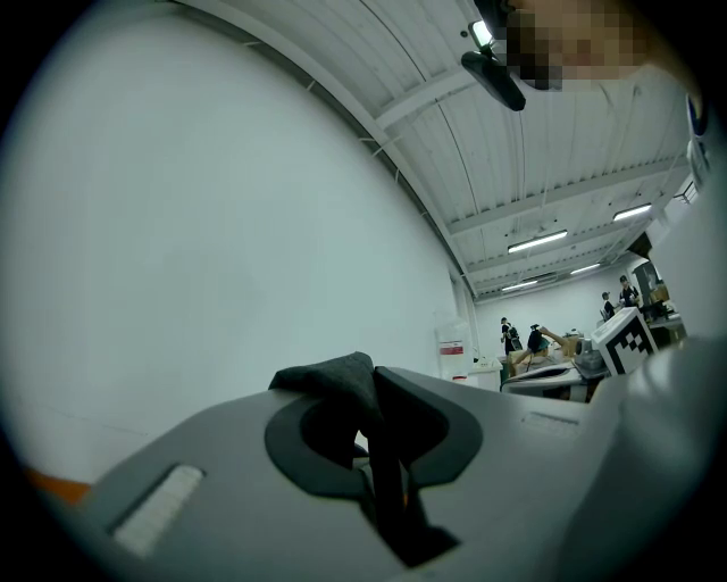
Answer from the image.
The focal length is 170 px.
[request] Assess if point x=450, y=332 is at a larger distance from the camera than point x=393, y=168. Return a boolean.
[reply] false
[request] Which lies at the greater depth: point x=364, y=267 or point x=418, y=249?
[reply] point x=418, y=249
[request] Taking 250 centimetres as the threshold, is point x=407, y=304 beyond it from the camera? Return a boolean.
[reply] false
